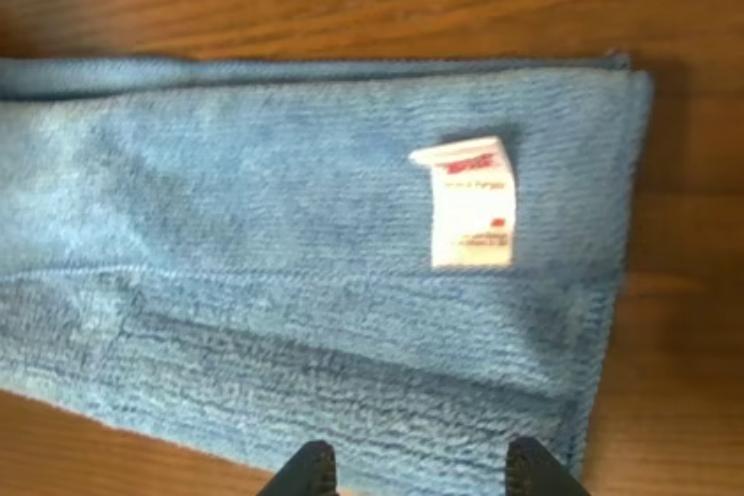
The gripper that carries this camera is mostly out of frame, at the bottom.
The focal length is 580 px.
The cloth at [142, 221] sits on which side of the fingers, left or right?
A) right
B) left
B
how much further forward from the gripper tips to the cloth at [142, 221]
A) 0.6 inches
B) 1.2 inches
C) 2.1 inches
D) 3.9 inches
D
